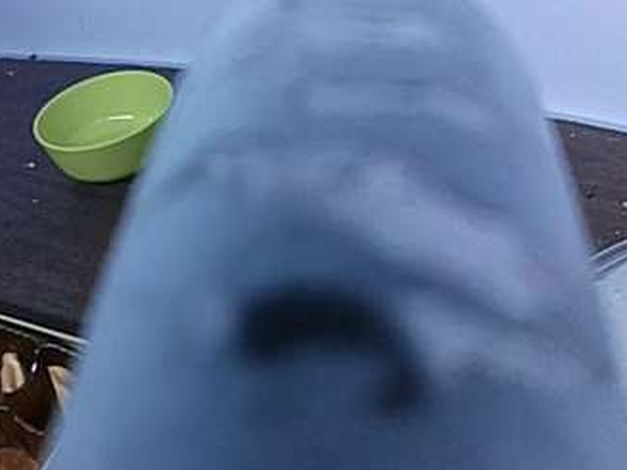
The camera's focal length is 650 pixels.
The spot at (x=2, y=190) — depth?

Looks like 50.0 centimetres.

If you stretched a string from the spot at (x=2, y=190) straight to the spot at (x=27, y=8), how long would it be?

Somewhere around 30.2 centimetres.

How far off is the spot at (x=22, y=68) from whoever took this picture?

About 67.7 centimetres from the camera.

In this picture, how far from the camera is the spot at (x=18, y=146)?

About 54.7 centimetres from the camera.

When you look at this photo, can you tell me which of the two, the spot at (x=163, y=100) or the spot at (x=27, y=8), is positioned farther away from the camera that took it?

The spot at (x=27, y=8) is deeper.

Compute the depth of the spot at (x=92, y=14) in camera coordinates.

Approximately 65.8 centimetres.

